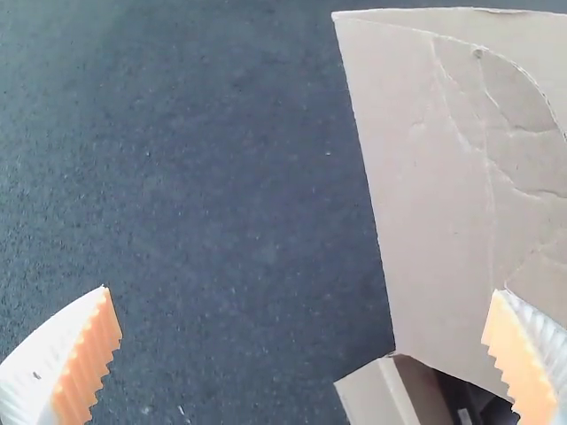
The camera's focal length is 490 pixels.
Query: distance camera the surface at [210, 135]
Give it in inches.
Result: About 12.2 in from the camera.
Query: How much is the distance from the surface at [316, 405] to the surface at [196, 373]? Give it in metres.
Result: It comes to 0.067 m.
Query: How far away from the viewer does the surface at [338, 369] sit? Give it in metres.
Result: Depth: 0.257 m.
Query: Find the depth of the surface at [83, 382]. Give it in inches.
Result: Somewhere near 4.0 in.
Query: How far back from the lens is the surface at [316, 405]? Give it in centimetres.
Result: I'd estimate 24.6 cm.
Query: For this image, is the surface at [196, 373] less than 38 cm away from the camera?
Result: Yes.
